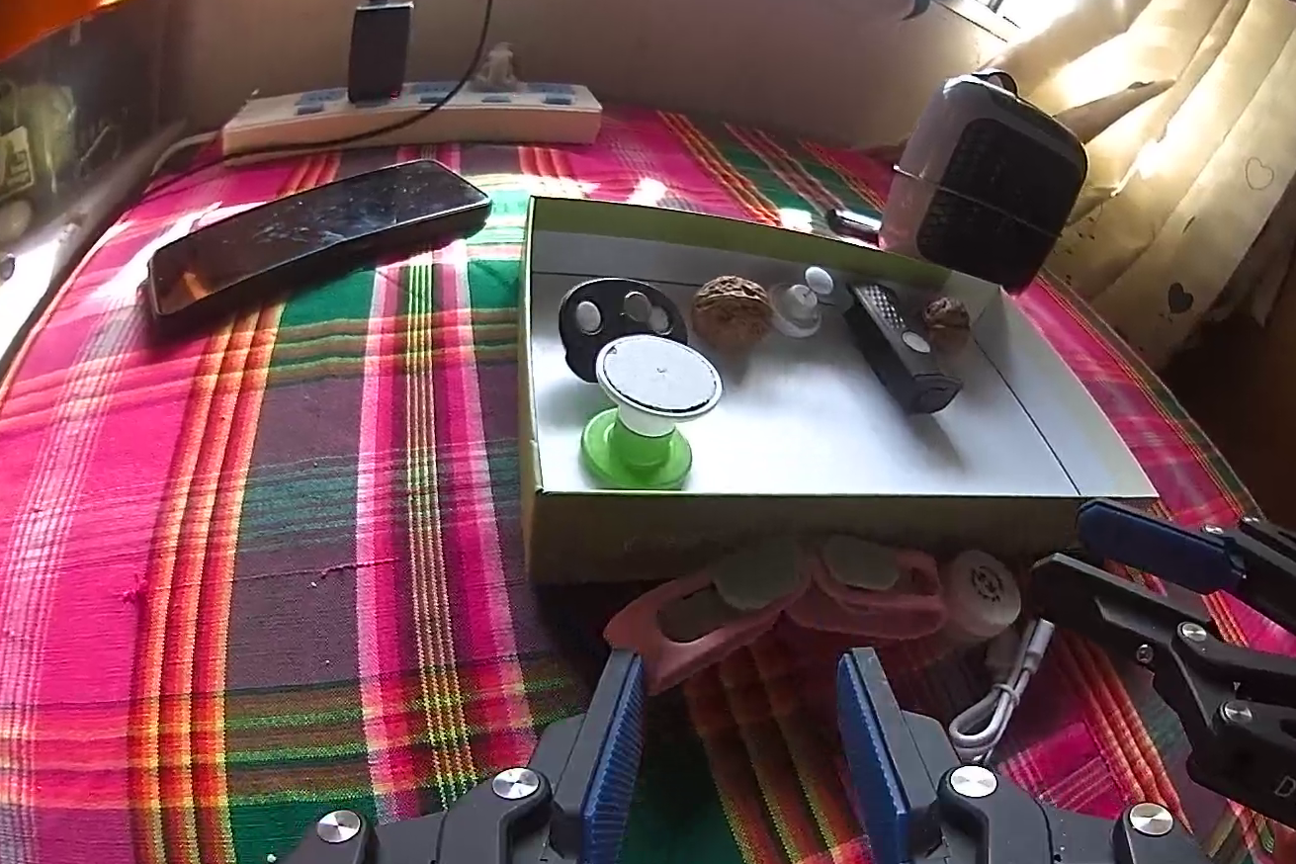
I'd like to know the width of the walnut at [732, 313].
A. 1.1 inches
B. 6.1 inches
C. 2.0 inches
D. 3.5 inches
A
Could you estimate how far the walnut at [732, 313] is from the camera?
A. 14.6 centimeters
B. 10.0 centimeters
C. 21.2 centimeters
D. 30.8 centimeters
C
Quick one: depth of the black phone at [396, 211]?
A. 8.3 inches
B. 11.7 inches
A
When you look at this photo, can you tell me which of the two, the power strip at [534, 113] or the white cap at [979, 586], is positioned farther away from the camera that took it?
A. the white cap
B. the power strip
B
